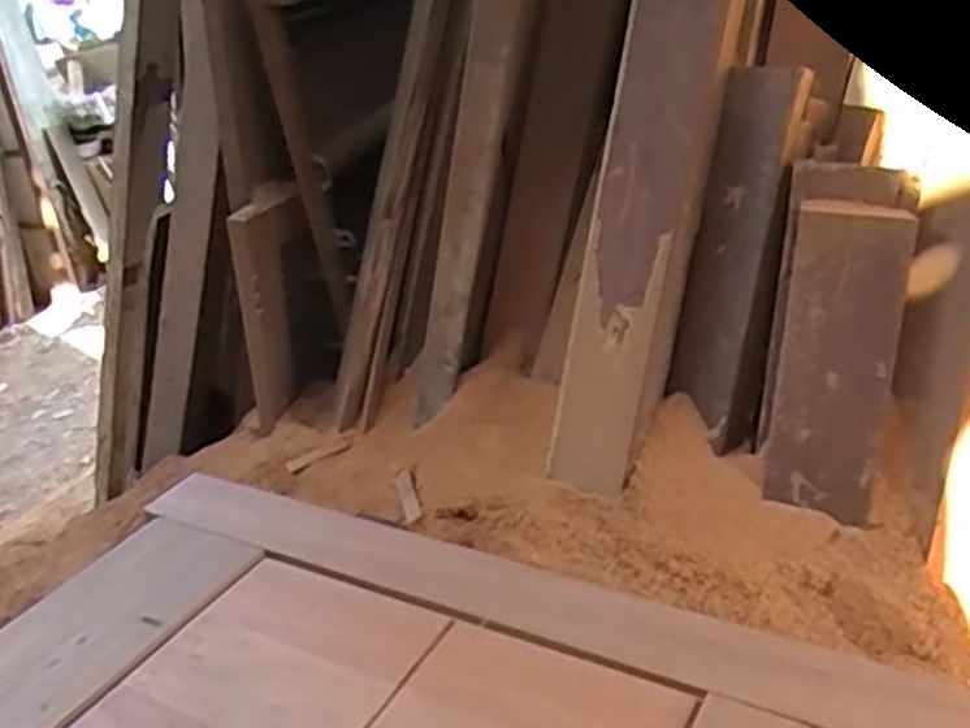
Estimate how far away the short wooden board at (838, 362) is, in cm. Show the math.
Opposite edges: (860, 203), (811, 509)
Physical size ≈ 36.9 cm
Size in pixels = √((860 - 811)² + (509 - 203)²) = 310 px
Focal length ≈ 930 px
Distance = focal length · physical size / size in pixels = 930 · 36.9 / 310 = 110.7 cm
